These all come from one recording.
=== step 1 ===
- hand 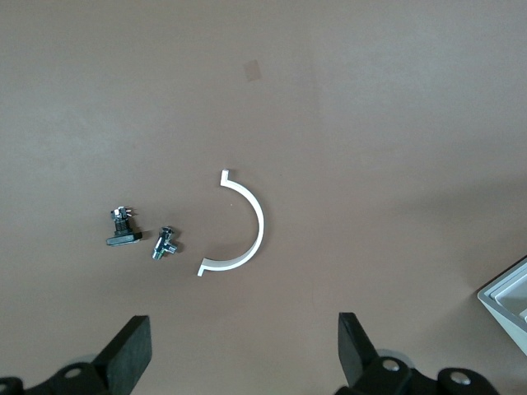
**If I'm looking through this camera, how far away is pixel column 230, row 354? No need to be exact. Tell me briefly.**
Around 62 cm.

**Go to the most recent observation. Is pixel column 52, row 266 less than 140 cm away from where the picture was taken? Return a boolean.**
true

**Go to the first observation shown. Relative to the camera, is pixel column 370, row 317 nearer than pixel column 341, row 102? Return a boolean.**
false

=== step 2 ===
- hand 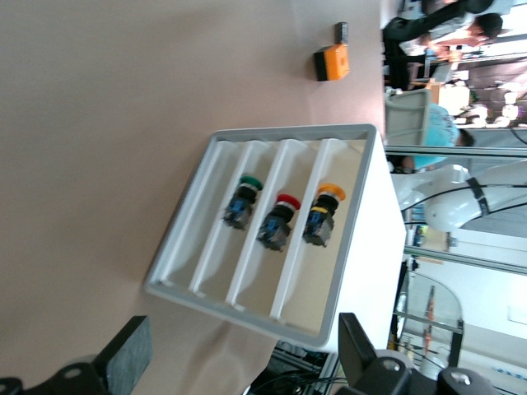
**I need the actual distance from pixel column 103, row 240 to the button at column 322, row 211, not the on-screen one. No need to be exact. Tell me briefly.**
Best guess: 29 cm.

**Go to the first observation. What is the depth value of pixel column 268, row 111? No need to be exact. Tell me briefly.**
52 cm, roughly.

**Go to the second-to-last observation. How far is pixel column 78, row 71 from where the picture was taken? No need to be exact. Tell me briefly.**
Somewhere near 52 cm.

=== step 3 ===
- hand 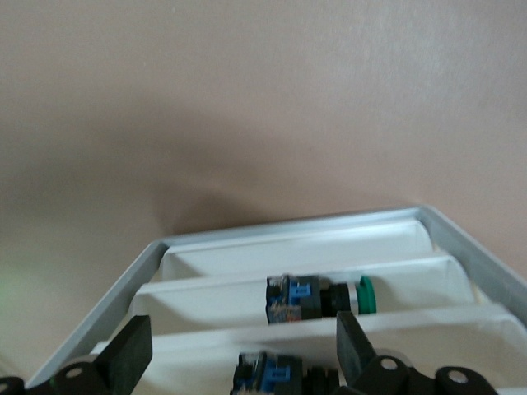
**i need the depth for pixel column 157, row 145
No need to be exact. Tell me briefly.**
Maybe 31 cm.

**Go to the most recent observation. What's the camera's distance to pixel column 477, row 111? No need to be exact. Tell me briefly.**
The depth is 27 cm.

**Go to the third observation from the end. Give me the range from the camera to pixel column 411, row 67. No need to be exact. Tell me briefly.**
About 50 cm from the camera.

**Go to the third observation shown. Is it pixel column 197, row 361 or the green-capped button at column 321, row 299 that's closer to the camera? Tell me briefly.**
Pixel column 197, row 361, it seems.

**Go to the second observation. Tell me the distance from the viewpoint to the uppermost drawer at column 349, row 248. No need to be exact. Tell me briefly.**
The uppermost drawer at column 349, row 248 sits about 35 cm away.

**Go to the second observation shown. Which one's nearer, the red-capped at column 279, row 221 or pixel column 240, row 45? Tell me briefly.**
the red-capped at column 279, row 221

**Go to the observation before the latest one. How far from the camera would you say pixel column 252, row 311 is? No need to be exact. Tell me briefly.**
I'd say 39 cm.

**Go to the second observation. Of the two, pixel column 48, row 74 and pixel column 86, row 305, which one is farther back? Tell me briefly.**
The farther one is pixel column 86, row 305.

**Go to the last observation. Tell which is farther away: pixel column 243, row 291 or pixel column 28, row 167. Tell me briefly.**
Pixel column 28, row 167 is the farther one.

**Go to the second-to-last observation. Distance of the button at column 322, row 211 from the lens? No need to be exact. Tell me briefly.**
The depth is 40 cm.

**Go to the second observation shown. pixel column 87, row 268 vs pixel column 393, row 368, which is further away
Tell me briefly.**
Farther: pixel column 87, row 268

